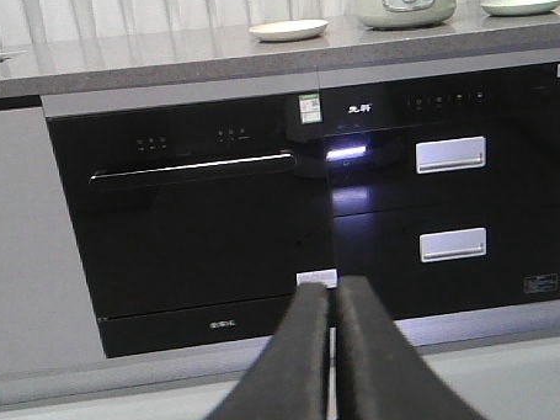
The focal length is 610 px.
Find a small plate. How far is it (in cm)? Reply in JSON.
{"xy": [303, 27], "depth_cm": 141.8}
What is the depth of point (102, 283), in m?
1.476
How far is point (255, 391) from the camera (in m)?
0.081
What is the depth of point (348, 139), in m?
1.388
